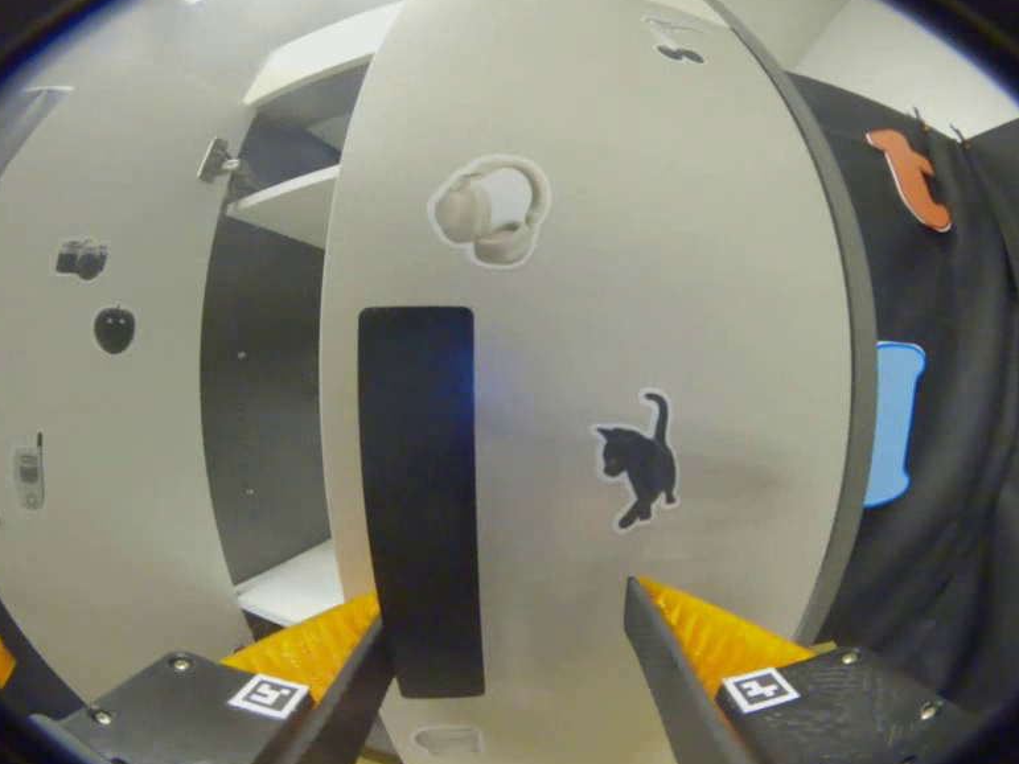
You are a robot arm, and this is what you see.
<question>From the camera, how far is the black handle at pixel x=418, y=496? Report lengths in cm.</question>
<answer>The depth is 11.1 cm.</answer>
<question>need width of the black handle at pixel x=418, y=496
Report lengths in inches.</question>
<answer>1.2 in</answer>
